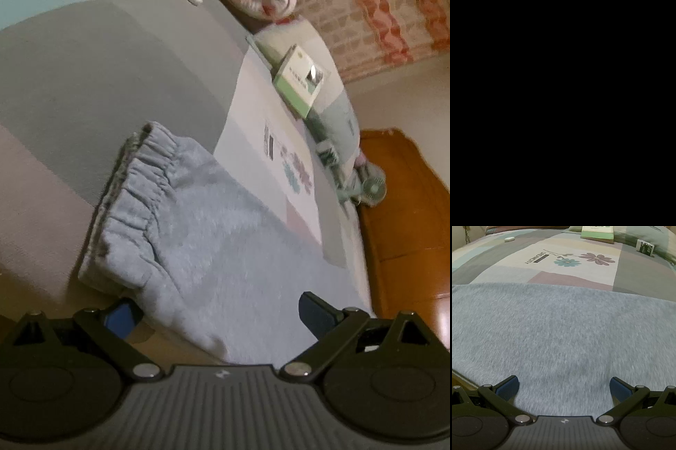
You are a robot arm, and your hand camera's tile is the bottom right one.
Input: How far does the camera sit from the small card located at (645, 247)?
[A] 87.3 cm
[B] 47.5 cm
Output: B
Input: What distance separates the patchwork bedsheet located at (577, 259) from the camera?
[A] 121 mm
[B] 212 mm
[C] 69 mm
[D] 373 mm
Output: D
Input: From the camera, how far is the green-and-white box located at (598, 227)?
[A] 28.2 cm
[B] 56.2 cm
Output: B
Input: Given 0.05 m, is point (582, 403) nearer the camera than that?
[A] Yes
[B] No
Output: B
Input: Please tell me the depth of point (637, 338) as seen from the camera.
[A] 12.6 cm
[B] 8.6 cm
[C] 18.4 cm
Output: C
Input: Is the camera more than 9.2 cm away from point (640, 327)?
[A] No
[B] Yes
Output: B
